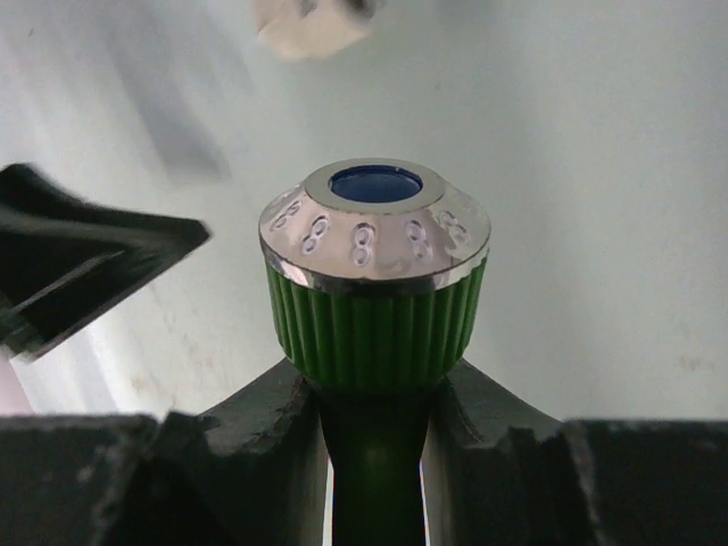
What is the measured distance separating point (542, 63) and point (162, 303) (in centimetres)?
36.2

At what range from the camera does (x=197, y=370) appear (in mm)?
439

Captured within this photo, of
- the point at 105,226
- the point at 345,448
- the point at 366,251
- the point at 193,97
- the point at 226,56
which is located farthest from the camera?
the point at 193,97

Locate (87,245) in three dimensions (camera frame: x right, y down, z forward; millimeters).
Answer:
(-134, -13, 239)

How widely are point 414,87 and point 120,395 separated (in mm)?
498

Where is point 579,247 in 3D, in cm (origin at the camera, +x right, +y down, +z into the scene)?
(9.5, -1.1, 21.3)

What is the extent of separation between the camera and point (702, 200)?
0.181m

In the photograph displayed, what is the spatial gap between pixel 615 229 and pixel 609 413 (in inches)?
3.60

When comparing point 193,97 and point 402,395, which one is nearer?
point 402,395

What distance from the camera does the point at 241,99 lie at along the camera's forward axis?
0.979 ft

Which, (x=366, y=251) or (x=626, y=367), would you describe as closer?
(x=366, y=251)

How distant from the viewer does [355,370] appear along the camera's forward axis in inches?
3.24

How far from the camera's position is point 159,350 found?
46.6cm

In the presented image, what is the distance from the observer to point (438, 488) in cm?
7.8

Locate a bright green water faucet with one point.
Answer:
(375, 284)

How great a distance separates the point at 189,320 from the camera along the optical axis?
1.367 ft

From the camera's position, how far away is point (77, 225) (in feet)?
0.788

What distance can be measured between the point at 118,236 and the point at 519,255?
0.639 ft
